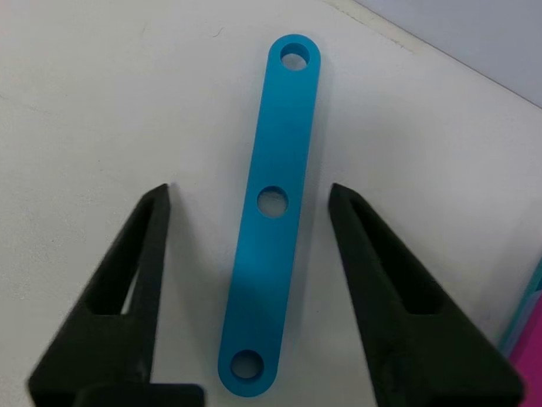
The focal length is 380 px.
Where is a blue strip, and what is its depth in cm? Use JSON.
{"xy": [268, 223], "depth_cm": 12.1}
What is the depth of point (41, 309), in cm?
12.4
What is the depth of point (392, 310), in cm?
8.7
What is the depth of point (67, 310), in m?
0.124
